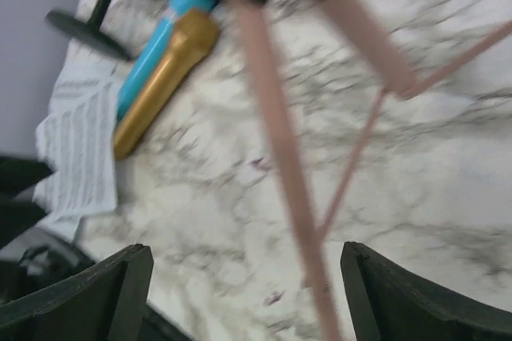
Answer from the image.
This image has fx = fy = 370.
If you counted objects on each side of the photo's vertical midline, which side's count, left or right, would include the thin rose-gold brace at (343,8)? right
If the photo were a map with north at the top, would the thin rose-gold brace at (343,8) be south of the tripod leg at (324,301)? no
